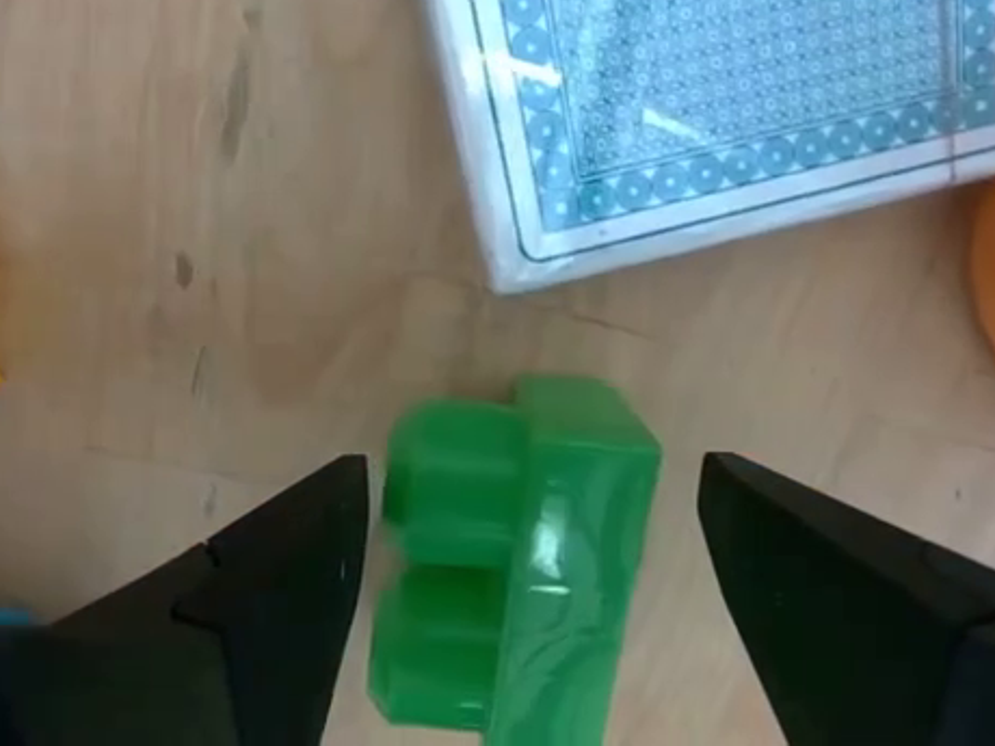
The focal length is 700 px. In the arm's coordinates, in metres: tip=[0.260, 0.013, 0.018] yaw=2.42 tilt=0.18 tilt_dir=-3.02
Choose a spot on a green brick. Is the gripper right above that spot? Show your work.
Green brick: at (513, 550)
Where the gripper would land: (532, 477)
Offset right in the picture ~ -0.005 m
Offset up in the picture ~ -0.007 m
Picture right, in the arm's axes = (cos(yaw), sin(yaw)) = (cos(2.42), sin(2.42)) = (-0.751, 0.661)
Picture up, in the arm's axes = (-sin(yaw), cos(yaw)) = (-0.661, -0.751)
Move = offset right * picture right + offset up * picture up = -0.005 * (-0.751, 0.661) + (-0.007) * (-0.661, -0.751) = (0.008, 0.002) m
Goal = tip + move = (0.260, 0.013) + (0.008, 0.002) = (0.268, 0.015) m
Length of the move = sqrt(0.008**2 + 0.002**2) = 0.008 m
Lined up (within 0.02 m)? 0.008 < 0.02, so yes
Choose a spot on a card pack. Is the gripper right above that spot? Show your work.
Card pack: at (745, 98)
Where the gripper would land: (532, 477)
Offset right in the picture ~ 0.031 m
Offset up in the picture ~ 0.057 m
Picture right, in the arm's axes = (cos(yaw), sin(yaw)) = (cos(2.42), sin(2.42)) = (-0.751, 0.661)
Picture up, in the arm's axes = (-sin(yaw), cos(yaw)) = (-0.661, -0.751)
Move = offset right * picture right + offset up * picture up = 0.031 * (-0.751, 0.661) + 0.057 * (-0.661, -0.751) = (-0.061, -0.022) m
Goal = tip + move = (0.260, 0.013) + (-0.061, -0.022) = (0.199, -0.009) m
Length of the move = sqrt((-0.061)**2 + (-0.022)**2) = 0.065 m
Lined up (within 0.02 m)? 0.065 >= 0.02, so no
